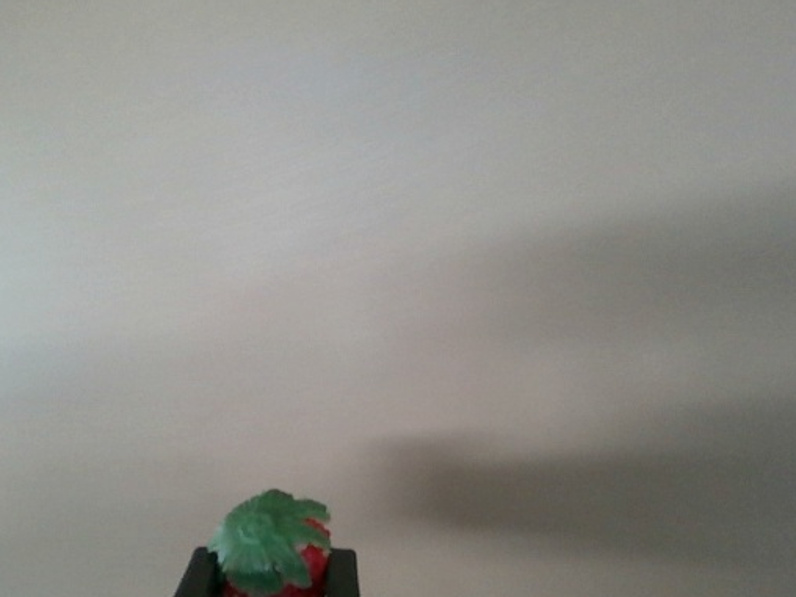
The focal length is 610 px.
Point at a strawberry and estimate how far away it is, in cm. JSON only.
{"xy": [270, 546], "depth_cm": 14.2}
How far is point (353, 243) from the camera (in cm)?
20.9
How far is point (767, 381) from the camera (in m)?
0.18
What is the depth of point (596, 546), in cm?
20.7
